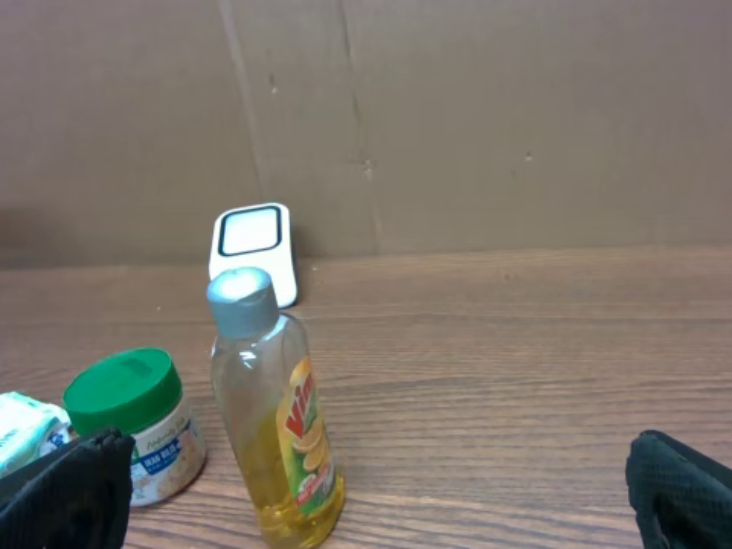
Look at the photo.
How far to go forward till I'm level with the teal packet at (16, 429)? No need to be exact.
I'd say 0.17 metres.
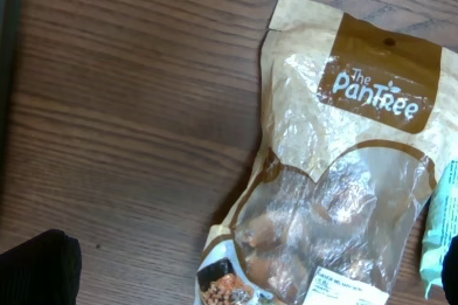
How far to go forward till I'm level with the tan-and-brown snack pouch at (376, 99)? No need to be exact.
I'd say 0.14 metres.
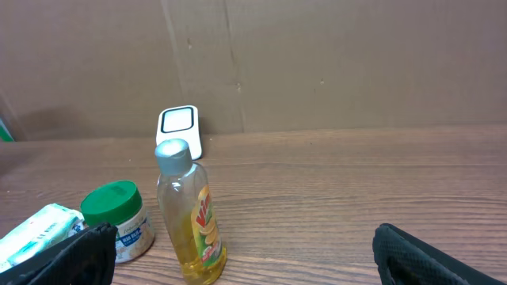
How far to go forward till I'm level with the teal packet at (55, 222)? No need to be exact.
I'd say 0.17 metres.
